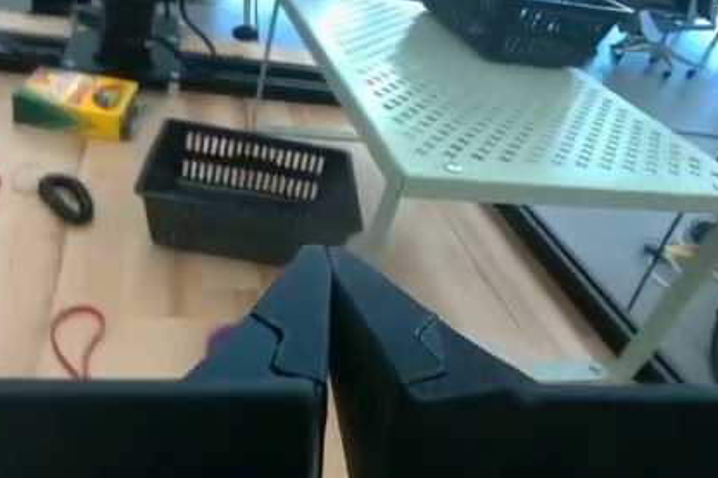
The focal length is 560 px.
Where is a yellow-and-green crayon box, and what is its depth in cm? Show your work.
Location: (80, 102)
Edge pixels: (15, 94), (134, 112)
Size in the image = sqrt((134 - 15)^2 + (112 - 94)^2) = 120 px
Real size ≈ 10.4 cm
Depth = focal length * real size / size in the image = 560 * 10.4 / 120 = 48.5 cm
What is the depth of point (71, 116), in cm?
50.1
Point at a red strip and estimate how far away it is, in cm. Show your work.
Location: (80, 309)
Edge pixels: (50, 342), (99, 342)
Size in the image = 99 - 50 = 49 px
Real size ≈ 2.7 cm
Depth = focal length * real size / size in the image = 560 * 2.7 / 49 = 30.9 cm
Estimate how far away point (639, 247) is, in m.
2.19
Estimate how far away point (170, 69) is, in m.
0.61
